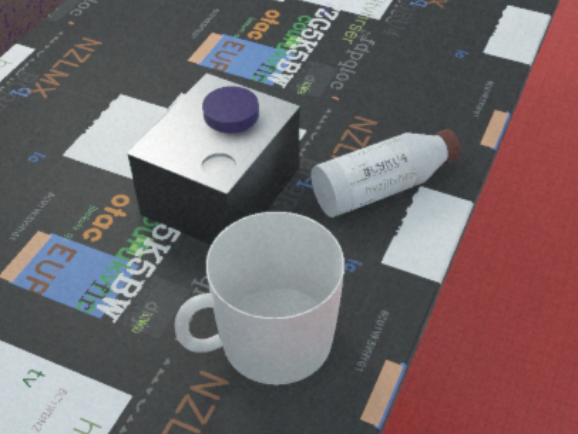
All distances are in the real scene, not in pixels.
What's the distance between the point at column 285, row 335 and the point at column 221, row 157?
188mm
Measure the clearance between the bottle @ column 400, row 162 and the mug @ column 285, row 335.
81mm
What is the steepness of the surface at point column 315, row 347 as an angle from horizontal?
86°
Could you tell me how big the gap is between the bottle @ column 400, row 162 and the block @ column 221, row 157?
25mm
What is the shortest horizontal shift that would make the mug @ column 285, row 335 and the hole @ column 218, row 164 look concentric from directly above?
128mm
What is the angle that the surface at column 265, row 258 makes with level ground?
87°
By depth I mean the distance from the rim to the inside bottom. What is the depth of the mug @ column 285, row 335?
88mm
